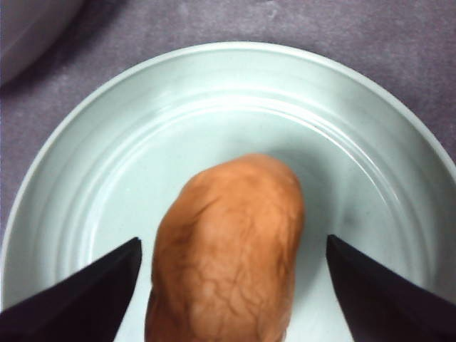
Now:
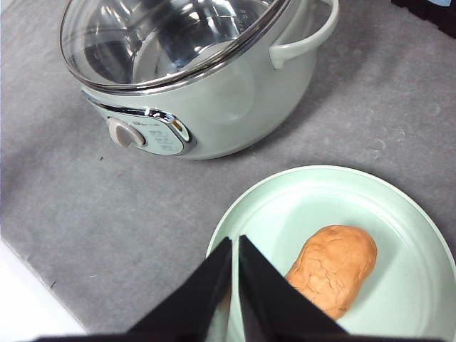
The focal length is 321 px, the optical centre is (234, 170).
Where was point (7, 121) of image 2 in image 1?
out of view
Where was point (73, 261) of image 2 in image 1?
out of view
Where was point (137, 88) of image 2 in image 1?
out of view
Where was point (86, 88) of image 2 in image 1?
out of view
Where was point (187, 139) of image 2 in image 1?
out of view
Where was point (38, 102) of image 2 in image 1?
out of view
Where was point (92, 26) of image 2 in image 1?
out of view
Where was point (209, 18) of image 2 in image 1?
out of view
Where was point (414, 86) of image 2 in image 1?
out of view
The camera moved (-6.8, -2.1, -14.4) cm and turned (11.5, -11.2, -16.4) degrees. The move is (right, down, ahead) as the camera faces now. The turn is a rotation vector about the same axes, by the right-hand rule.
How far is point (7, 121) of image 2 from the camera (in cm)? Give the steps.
Match in image 1: out of view, so can't triangulate
Depth ≈ 51.2 cm
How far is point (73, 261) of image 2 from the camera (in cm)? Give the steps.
Match in image 1: out of view, so can't triangulate
Depth ≈ 36.7 cm
